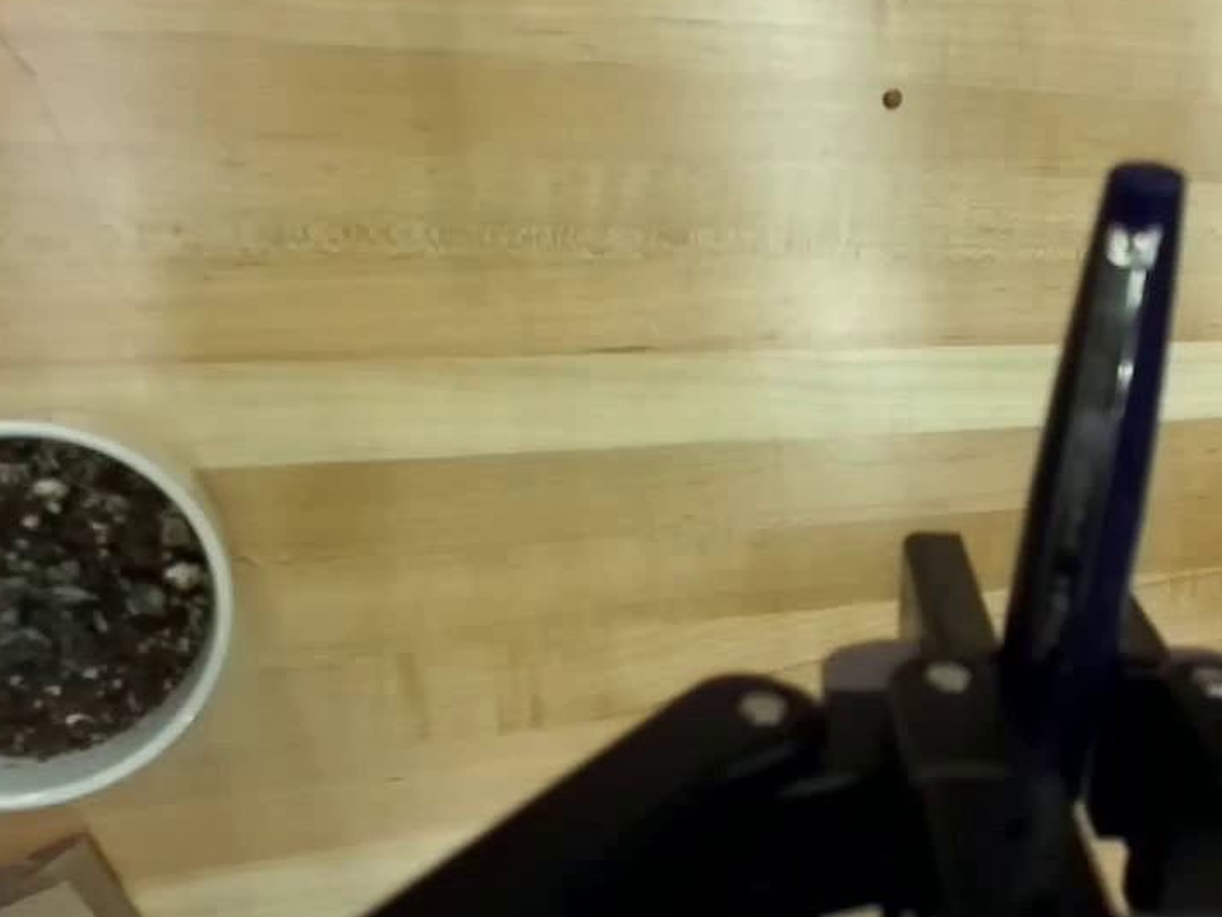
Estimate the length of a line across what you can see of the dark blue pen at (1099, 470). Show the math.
True size ≈ 1.1 cm
Edge pixels: (1037, 459), (1148, 479)
Size in the image = √((1148 − 1037)² + (479 − 459)²) = 113 px
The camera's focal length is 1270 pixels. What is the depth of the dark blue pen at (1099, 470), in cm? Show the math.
Distance from the camera = focal length × true size / size in the image = 1270 × 1.1 / 113 = 12.4 cm
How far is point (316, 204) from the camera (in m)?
0.319
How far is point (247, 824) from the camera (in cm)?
33.4
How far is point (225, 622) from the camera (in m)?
0.272
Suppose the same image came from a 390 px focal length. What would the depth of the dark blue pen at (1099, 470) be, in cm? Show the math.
Distance from the camera = focal length × true size / size in the image = 390 × 1.1 / 113 = 3.8 cm
